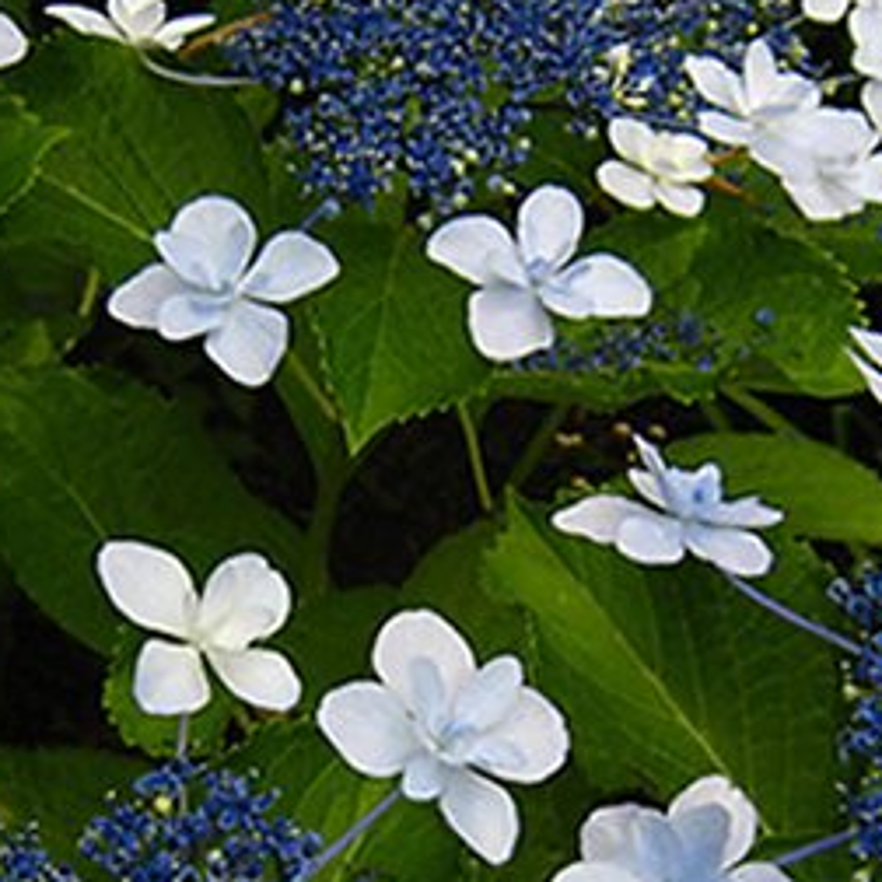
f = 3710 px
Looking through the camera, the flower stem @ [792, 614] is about 55.2 cm away.
